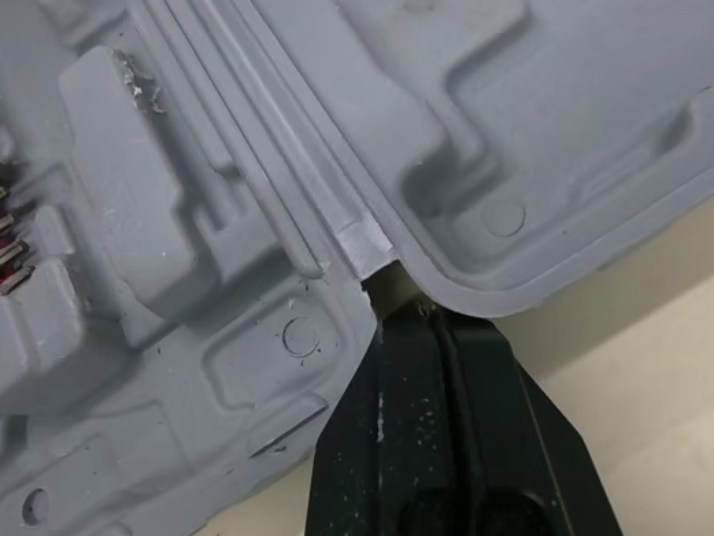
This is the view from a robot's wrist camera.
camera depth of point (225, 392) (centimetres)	11
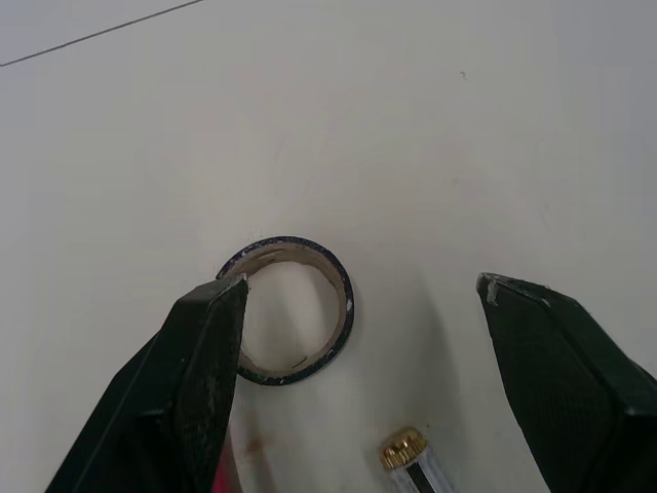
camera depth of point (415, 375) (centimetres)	12
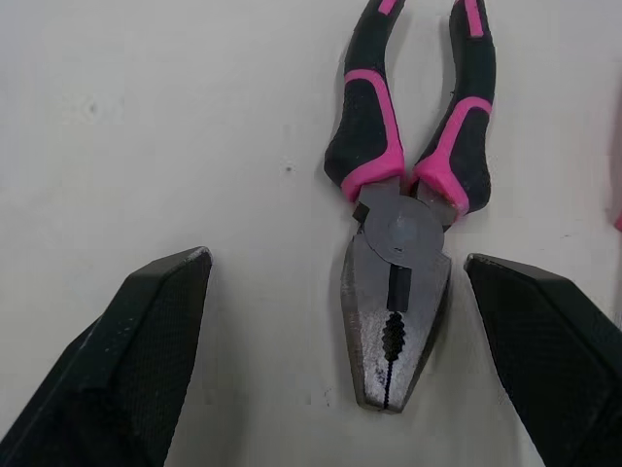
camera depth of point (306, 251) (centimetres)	11
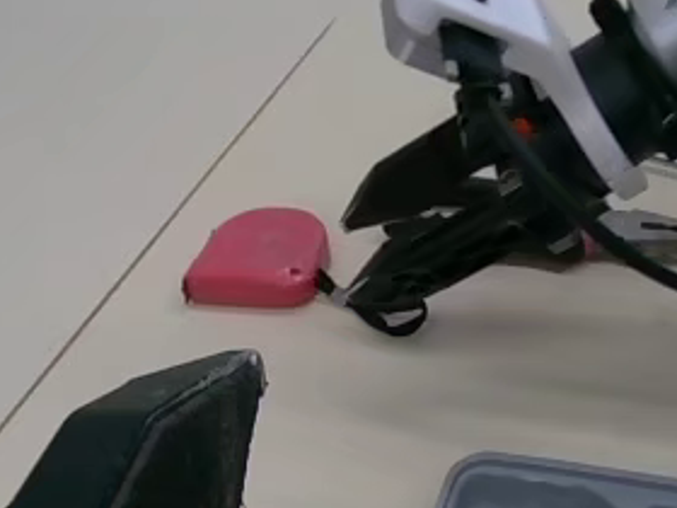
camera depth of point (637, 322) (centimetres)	39
